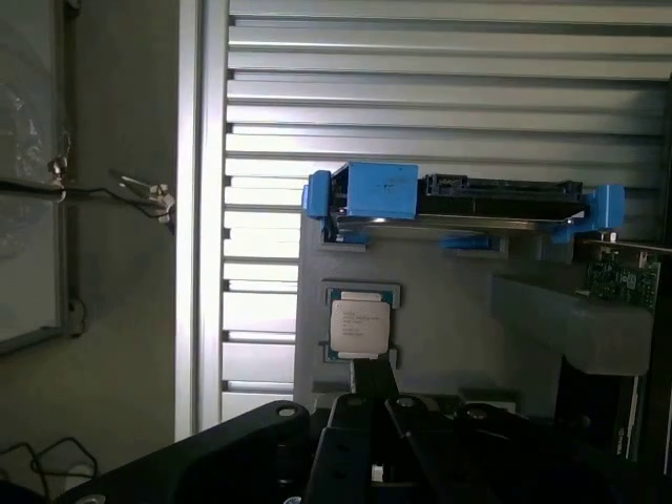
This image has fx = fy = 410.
Pixel (x=284, y=338) further away than pixel (x=32, y=394)? No
For this image, determine the depth of pixel (x=442, y=74). Report lengths in inches. Digits only. 12.1
In terms of depth, which comes first from the camera: pixel (x=594, y=460) or pixel (x=55, y=80)? pixel (x=594, y=460)
How much distance separates the camera from pixel (x=355, y=174), in inches? Digits only. 6.1
What distance separates pixel (x=299, y=324) from the camera, in inches? Digits only. 12.2
what's the real distance pixel (x=55, y=80) to pixel (x=299, y=324)
Report lengths in inches. Digits only. 43.3
